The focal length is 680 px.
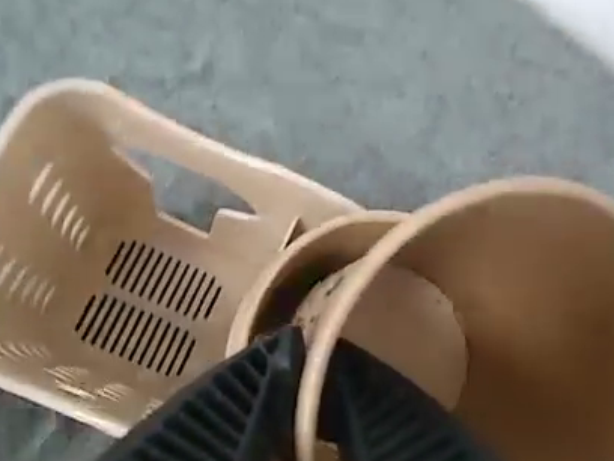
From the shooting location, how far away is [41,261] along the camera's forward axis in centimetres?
23.7

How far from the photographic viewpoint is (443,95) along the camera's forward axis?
0.378 metres

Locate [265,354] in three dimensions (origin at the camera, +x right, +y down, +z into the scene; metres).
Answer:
(-0.007, 0.023, 0.124)

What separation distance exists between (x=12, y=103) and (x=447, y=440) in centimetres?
30.1

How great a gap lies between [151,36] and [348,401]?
0.291 m

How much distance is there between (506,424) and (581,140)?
0.838 feet

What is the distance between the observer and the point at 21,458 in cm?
29.9

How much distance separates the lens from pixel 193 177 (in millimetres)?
344

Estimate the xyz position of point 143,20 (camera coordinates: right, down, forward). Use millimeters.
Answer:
(-84, -108, 360)

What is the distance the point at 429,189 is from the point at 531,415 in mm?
202

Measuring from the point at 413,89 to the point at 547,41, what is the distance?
9.5 cm

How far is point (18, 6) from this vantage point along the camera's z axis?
349 millimetres

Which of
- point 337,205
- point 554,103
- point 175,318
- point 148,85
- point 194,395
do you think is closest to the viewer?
point 194,395

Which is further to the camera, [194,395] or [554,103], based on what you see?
[554,103]

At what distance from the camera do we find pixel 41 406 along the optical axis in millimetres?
306

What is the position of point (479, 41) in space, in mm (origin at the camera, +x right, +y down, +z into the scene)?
(101, -110, 392)

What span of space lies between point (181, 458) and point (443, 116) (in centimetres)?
30.9

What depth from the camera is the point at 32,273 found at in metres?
0.232

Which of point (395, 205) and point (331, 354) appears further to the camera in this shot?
point (395, 205)

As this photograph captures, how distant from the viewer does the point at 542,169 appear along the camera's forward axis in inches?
14.86

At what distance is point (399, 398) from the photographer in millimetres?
110

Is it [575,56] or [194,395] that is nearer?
[194,395]

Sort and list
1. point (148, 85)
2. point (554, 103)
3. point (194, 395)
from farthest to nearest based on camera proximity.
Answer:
point (554, 103)
point (148, 85)
point (194, 395)
